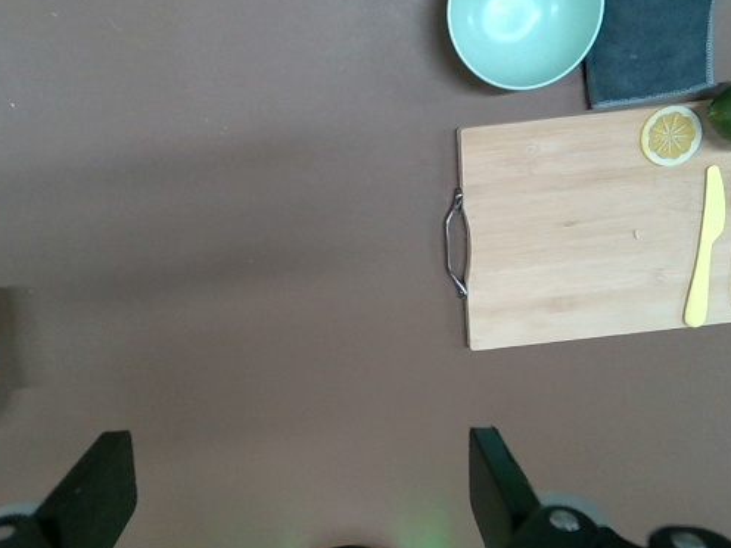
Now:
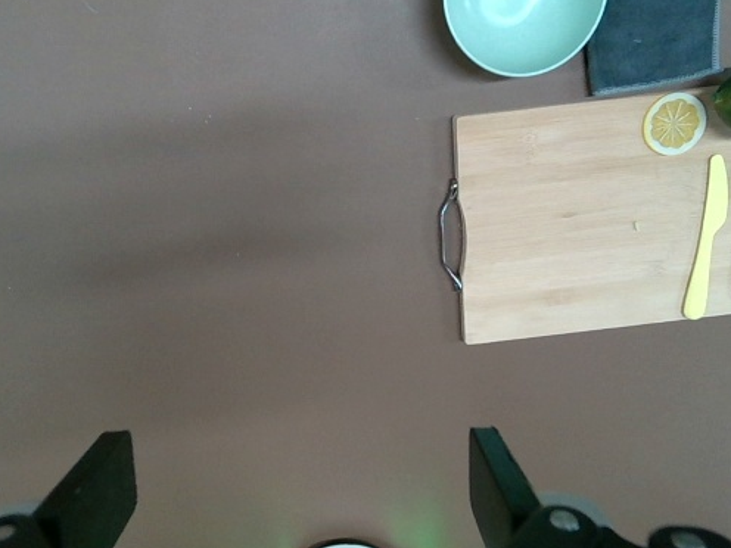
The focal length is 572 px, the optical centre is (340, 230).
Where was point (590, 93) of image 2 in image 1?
[589, 106]
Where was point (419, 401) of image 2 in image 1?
[425, 407]
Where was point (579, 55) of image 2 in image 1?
[578, 69]
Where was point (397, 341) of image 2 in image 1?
[404, 346]
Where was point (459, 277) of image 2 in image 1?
[464, 284]
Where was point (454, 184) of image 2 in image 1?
[459, 194]
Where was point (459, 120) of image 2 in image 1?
[463, 131]
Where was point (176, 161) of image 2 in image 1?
[192, 170]
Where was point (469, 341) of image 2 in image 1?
[474, 347]
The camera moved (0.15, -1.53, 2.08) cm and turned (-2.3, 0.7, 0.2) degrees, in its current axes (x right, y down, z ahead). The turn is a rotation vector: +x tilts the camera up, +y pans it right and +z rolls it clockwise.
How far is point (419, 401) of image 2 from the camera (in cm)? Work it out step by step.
Match in image 1: (425, 407)
Lens distortion: small
With the camera's turn undone = (425, 407) rotated by (2.3, -0.7, -0.2) degrees = (418, 382)
Shift in y = 382 - 401 = -19 px
Pixels from centre = 382 - 230 = 152 px
Depth = (focal length * move down - pixels from centre * move ahead) / shift = (572 * (-1.53) - 152 * 2.08) / (-19) = (-875.16 - 316.16) / (-19) = -1191.32 / (-19) = 62.7 cm
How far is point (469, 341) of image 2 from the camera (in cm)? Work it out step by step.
Match in image 1: (474, 347)
Lens distortion: small
With the camera's turn undone = (474, 347) rotated by (2.3, -0.7, -0.2) degrees = (466, 323)
Shift in y = 323 - 341 = -18 px
Pixels from centre = 323 - 230 = 93 px
Depth = (focal length * move down - pixels from centre * move ahead) / shift = (572 * (-1.53) - 93 * 2.08) / (-18) = (-875.16 - 193.44) / (-18) = -1068.6 / (-18) = 59.4 cm
